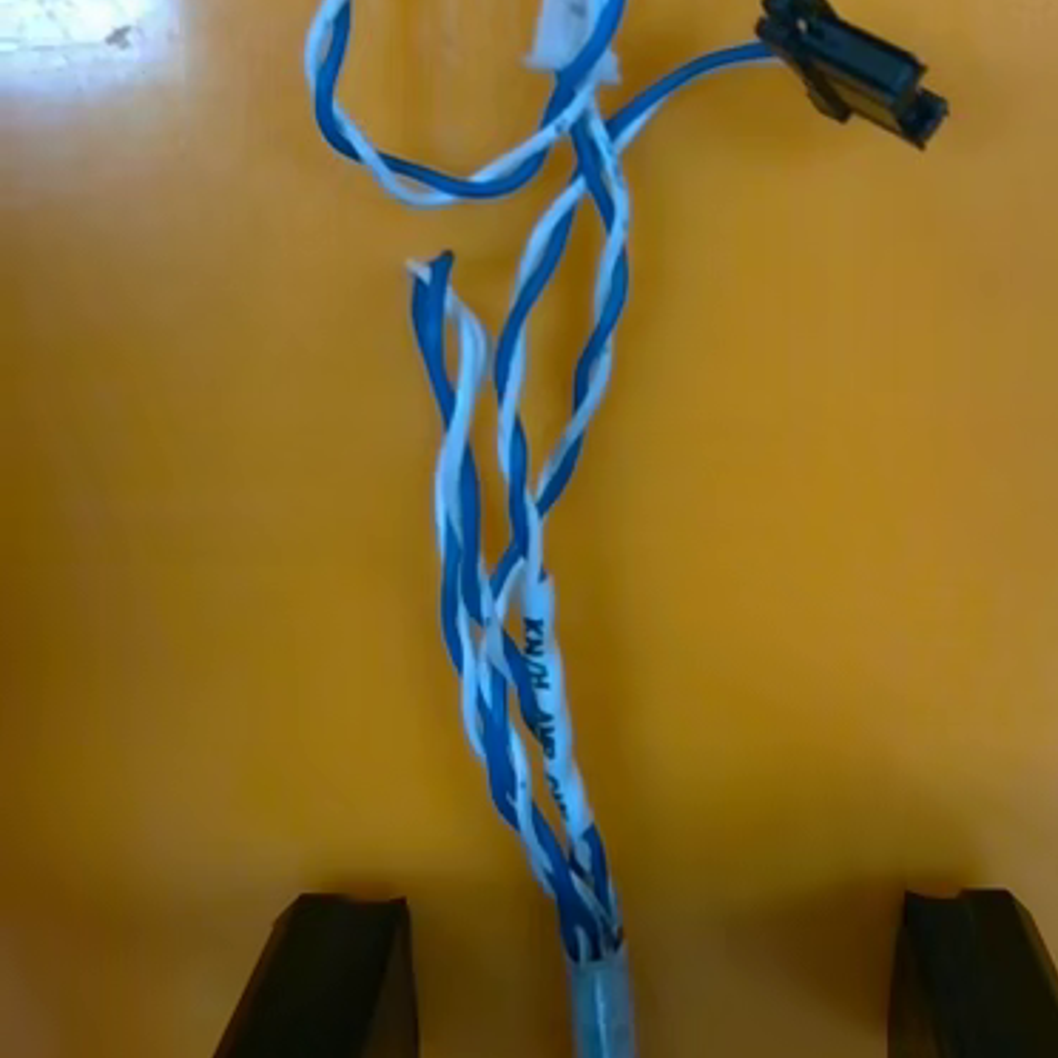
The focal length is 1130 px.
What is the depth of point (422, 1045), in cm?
10.5
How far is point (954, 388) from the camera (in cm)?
8.9
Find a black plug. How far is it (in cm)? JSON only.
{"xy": [854, 63], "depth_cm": 7.4}
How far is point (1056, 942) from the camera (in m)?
0.102
